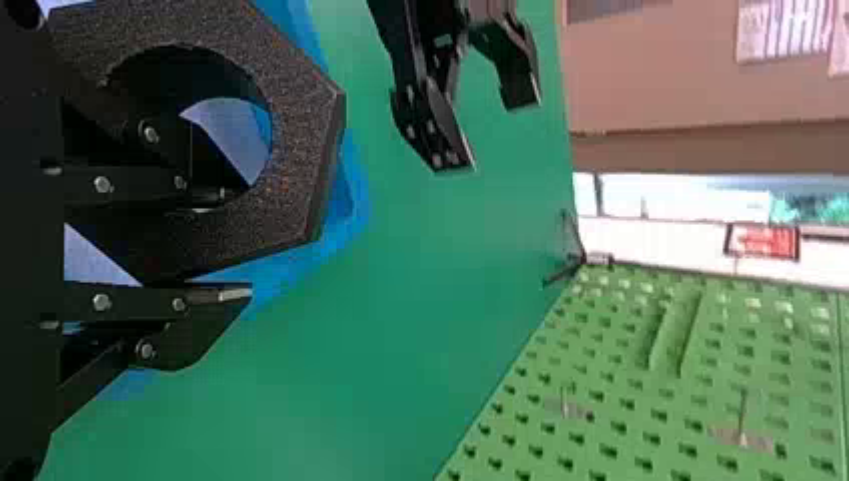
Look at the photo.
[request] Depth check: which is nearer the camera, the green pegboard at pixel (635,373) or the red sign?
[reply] The green pegboard
